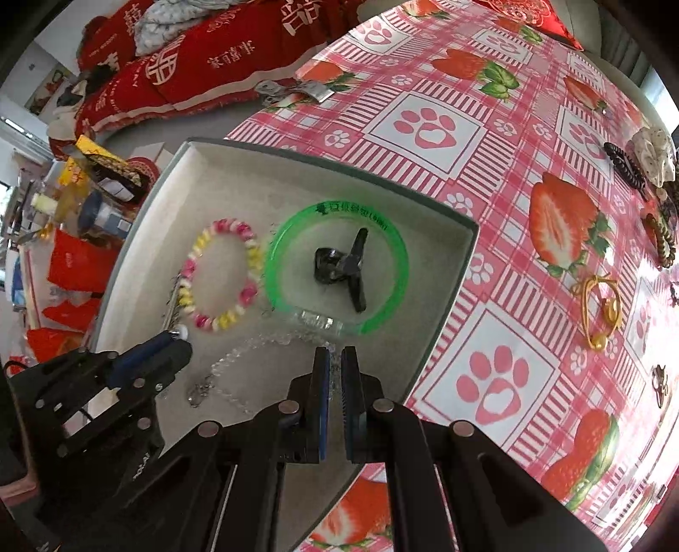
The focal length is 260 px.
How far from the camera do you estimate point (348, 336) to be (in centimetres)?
13.4

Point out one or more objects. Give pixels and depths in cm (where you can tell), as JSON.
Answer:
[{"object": "white scrunchie", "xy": [653, 157]}, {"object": "clear bead chain", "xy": [237, 351]}, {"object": "green bangle", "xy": [339, 271]}, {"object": "gold hair tie", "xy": [600, 314]}, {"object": "pink-and-yellow bead bracelet", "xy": [220, 275]}, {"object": "shallow white-lined box", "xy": [469, 231], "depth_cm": 10.6}]

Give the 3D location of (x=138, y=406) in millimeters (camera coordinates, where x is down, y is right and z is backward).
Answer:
(57, -96, -93)

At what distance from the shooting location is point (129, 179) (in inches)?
16.98

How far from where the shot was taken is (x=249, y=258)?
0.153 meters

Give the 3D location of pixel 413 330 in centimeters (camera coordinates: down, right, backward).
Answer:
(2.0, 4.1, -12.6)

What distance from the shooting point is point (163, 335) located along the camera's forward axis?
0.464ft

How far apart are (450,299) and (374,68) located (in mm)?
228

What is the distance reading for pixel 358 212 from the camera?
13.9 cm

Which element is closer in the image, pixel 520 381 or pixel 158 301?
pixel 520 381

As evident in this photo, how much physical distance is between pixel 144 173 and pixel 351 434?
738 mm

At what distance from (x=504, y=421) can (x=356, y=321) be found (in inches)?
4.26

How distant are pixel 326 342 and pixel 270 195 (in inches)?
3.93

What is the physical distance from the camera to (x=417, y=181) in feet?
0.492

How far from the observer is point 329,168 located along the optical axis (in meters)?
0.128

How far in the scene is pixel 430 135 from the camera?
0.153 metres

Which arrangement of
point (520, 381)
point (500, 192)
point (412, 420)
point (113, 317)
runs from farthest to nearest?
1. point (113, 317)
2. point (500, 192)
3. point (520, 381)
4. point (412, 420)

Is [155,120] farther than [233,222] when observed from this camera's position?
Yes
